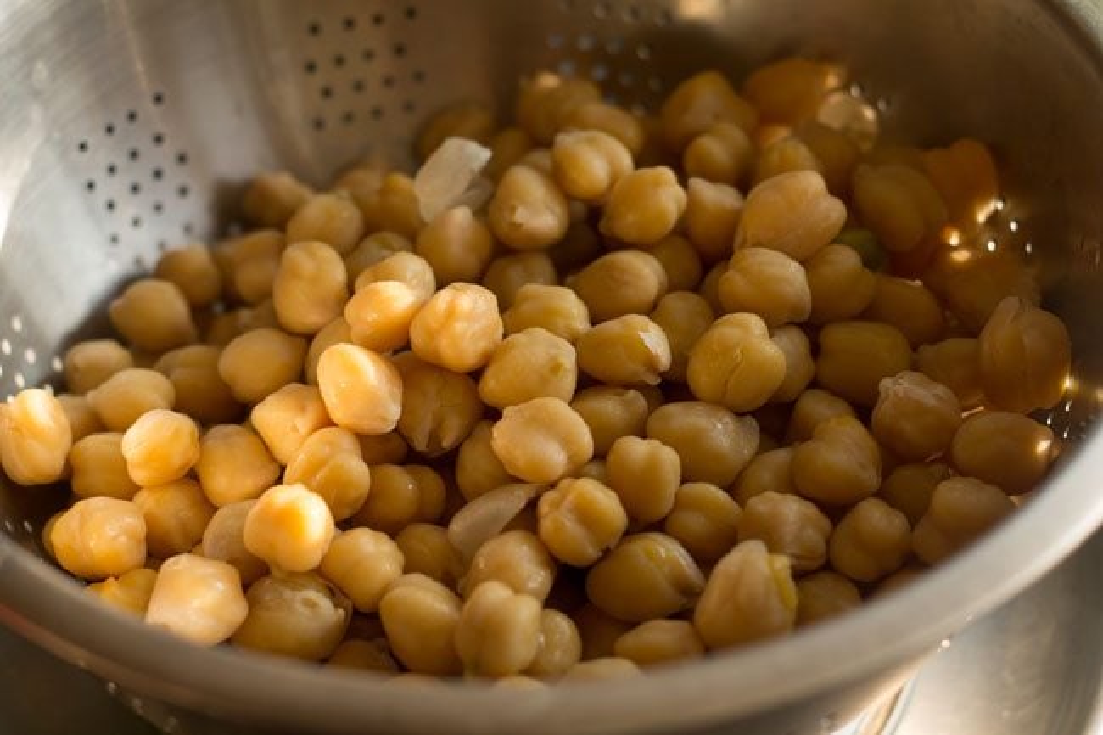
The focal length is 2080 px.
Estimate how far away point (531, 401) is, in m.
0.263
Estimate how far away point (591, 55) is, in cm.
31.9
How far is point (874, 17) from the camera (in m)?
0.302
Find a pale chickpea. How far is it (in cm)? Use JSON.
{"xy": [294, 617], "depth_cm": 25.0}
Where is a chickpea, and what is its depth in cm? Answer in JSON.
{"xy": [1024, 357], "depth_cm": 26.0}
